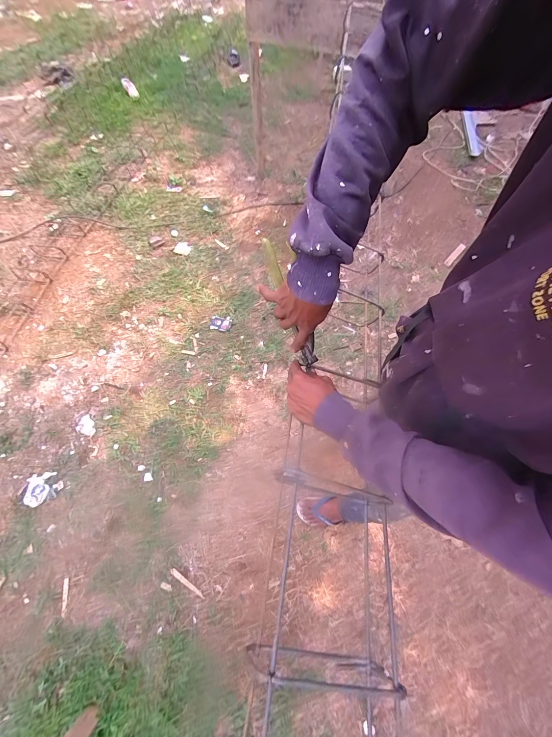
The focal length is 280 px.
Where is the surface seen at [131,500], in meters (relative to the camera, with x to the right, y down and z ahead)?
(-0.574, 0.522, 1.121)

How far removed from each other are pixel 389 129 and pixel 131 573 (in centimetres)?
137.6

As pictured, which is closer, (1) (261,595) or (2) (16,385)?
(1) (261,595)

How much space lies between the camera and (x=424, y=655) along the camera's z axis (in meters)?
0.920

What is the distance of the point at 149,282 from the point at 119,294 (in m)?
0.179

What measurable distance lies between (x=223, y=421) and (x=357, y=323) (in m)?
0.888

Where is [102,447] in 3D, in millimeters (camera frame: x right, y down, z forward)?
(-744, 338, 1215)

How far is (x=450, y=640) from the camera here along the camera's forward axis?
950 mm

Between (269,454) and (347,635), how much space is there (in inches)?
24.98

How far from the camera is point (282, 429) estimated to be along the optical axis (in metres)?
1.230

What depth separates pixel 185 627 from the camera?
92.9 cm

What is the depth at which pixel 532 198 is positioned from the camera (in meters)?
0.216

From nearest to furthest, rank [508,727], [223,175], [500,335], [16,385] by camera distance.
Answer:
[500,335]
[508,727]
[16,385]
[223,175]

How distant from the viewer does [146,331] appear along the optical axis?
1.506 metres

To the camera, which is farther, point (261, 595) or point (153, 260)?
point (153, 260)

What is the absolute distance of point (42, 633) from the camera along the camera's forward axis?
0.927 m

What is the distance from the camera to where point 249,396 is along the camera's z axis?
52.44 inches

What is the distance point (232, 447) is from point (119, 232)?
1.624m

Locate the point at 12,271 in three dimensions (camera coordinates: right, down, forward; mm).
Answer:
(-1559, -576, 1674)

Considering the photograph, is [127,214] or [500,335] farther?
[127,214]

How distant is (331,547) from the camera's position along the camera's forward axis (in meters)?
1.047

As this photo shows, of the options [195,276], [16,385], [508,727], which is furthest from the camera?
[195,276]

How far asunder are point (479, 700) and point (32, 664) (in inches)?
55.56
